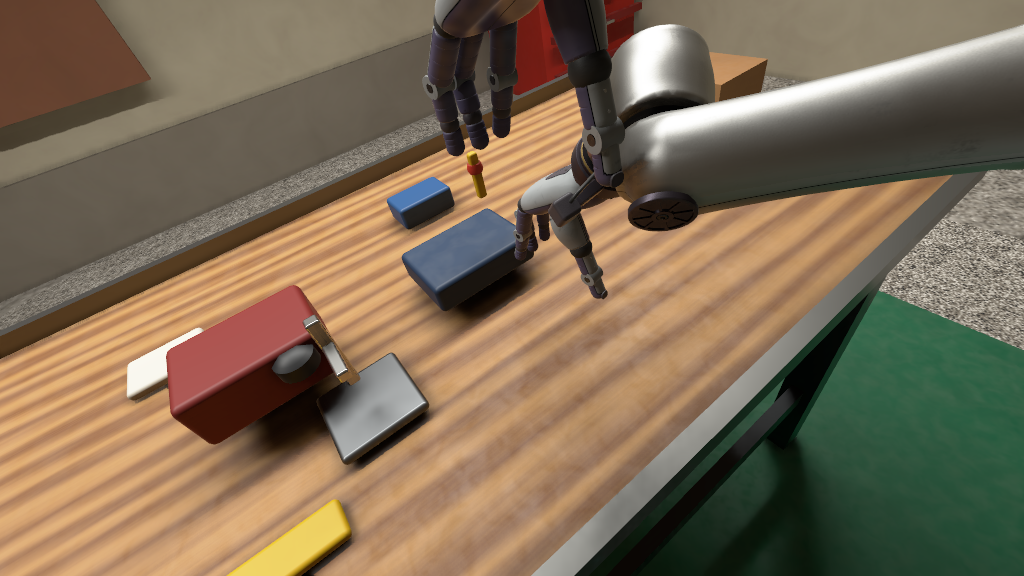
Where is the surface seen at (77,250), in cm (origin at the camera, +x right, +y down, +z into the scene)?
(-294.4, -25.4, 287.4)

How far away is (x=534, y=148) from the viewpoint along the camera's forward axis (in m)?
1.05

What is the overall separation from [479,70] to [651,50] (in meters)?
4.13

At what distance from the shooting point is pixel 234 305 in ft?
2.62

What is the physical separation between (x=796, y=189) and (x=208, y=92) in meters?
3.72

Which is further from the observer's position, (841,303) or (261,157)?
(261,157)

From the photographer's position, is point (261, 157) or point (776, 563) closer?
point (776, 563)

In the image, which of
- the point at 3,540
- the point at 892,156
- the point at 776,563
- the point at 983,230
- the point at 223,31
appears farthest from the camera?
the point at 223,31

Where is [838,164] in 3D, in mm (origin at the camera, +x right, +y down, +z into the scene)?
(177, -67, 229)

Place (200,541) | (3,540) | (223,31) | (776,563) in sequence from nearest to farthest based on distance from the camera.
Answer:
(200,541), (3,540), (776,563), (223,31)

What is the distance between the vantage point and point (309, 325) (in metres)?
0.45

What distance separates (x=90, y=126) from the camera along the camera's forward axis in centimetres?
265.9

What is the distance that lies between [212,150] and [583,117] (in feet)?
12.02

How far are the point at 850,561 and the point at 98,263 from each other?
421.7cm

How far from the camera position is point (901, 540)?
3.438 ft

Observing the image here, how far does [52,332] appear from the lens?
2.741 feet

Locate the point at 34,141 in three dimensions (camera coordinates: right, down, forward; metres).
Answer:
(-2.871, -0.881, 2.551)

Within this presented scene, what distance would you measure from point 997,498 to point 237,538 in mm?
1669

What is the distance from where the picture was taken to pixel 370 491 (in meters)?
0.49

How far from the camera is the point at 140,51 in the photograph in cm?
263.2

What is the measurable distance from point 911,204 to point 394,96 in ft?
12.08

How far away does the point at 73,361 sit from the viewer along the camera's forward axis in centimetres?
76.3

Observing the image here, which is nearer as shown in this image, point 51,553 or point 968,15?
point 51,553
